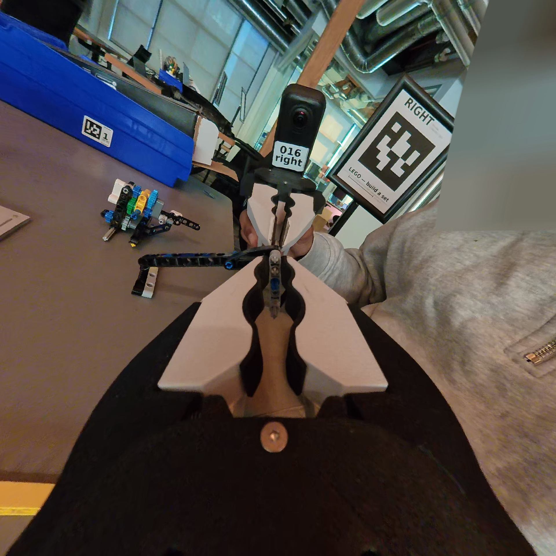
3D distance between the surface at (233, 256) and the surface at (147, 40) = 7126 millimeters
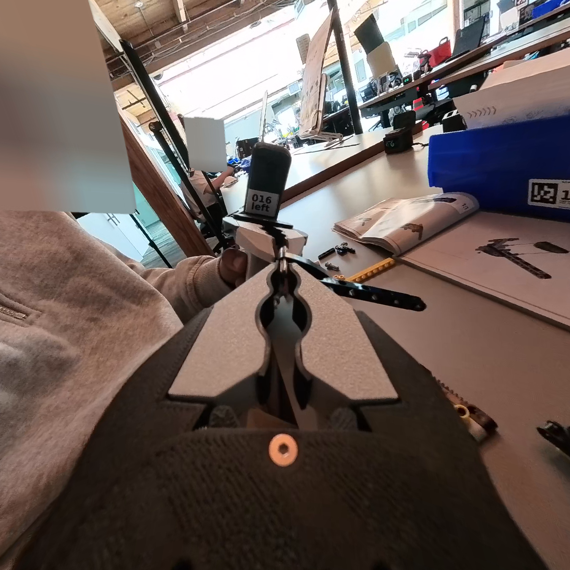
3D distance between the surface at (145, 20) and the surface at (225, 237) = 5402 millimeters
